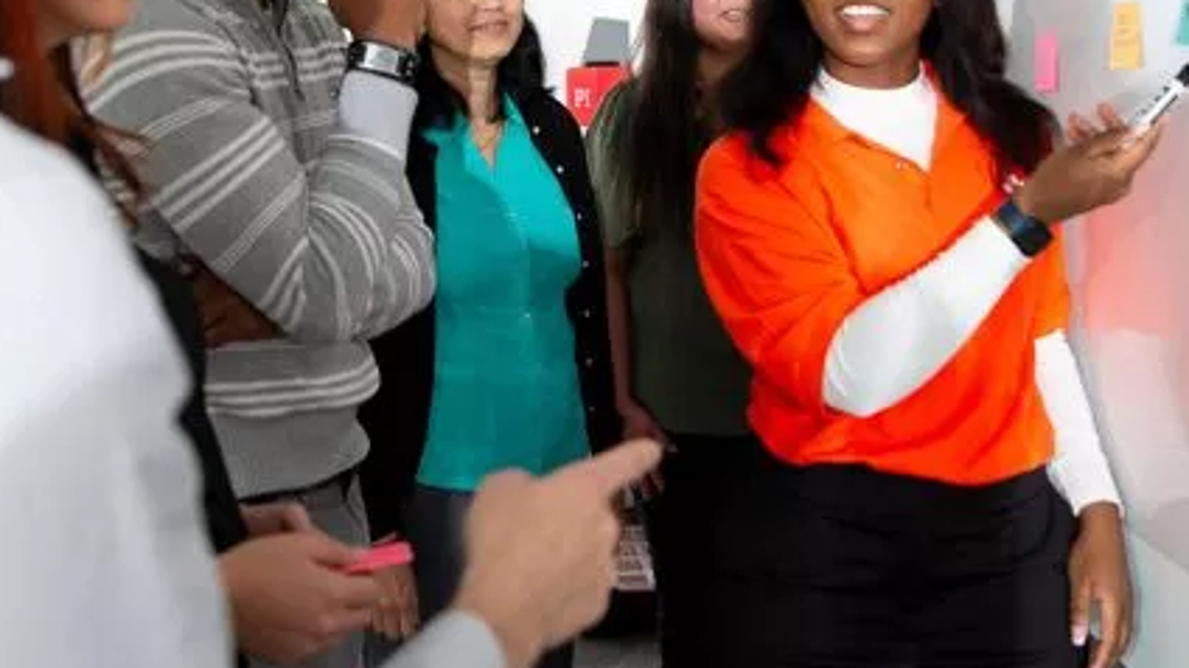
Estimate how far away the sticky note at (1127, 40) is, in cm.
167.7
